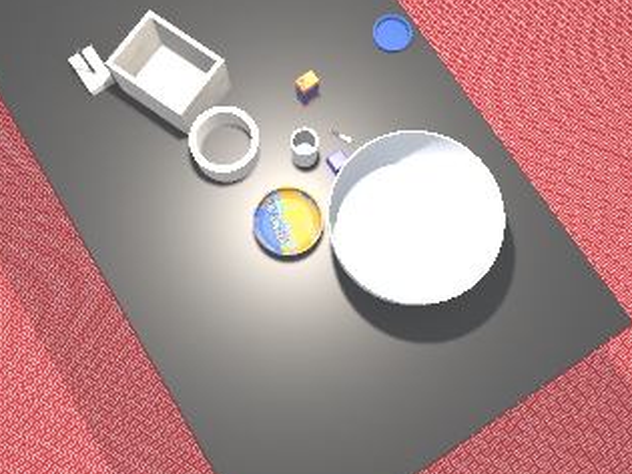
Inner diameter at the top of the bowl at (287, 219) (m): 0.090 metres
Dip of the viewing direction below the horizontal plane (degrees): 79°
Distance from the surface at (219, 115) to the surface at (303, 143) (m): 0.122 metres
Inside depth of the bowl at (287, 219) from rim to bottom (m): 0.019 metres
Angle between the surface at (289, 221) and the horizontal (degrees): 0°
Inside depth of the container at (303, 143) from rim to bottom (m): 0.052 metres
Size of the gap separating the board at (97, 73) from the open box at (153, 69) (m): 0.016 metres
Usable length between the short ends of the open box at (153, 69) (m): 0.112 metres
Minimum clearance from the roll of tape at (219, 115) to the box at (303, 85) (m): 0.078 metres
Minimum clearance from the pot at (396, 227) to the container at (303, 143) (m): 0.049 metres
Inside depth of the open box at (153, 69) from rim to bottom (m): 0.079 metres
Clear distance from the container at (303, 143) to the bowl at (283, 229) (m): 0.036 metres
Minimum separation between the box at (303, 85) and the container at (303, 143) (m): 0.053 metres
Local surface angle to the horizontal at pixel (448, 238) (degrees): 0°
